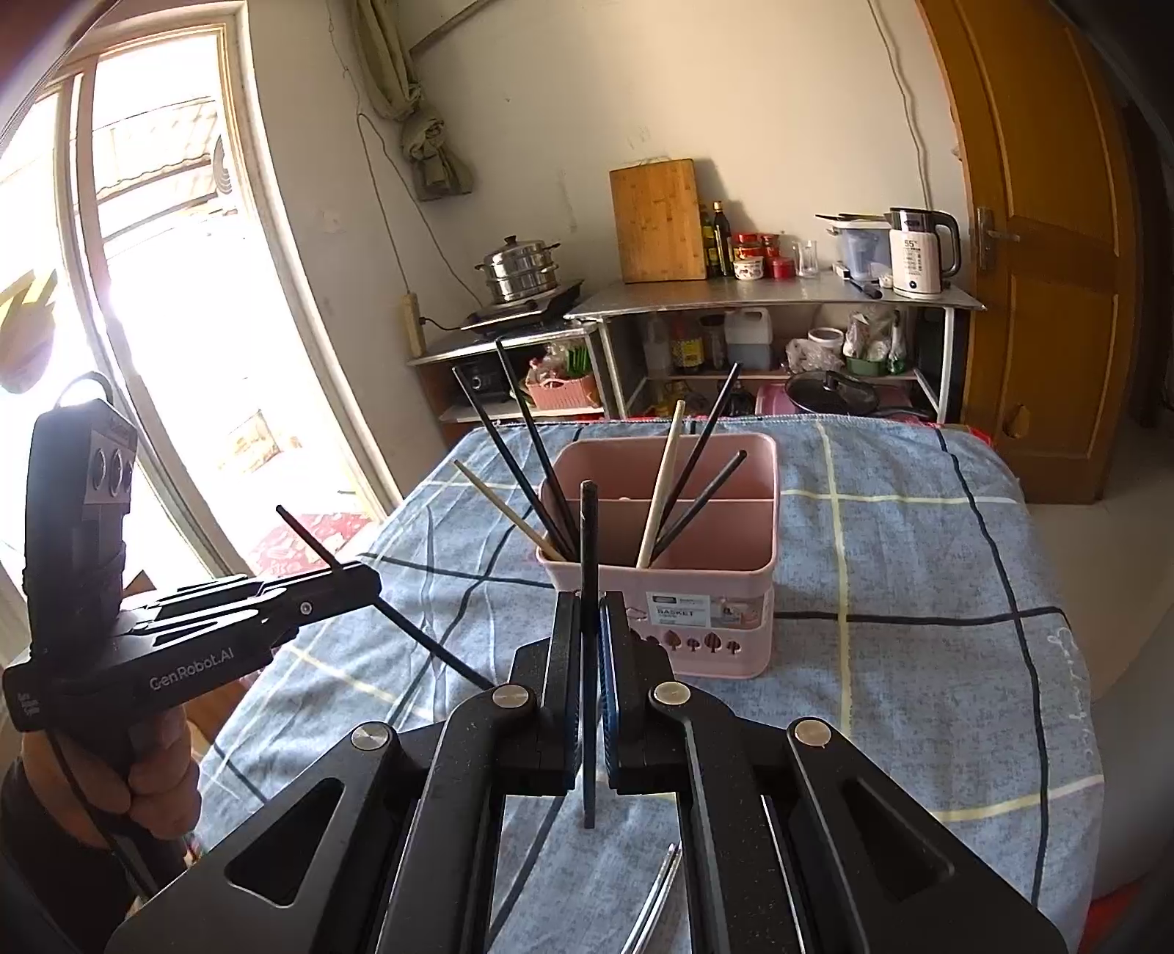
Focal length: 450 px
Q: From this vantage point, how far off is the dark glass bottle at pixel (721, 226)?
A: 127.4 cm
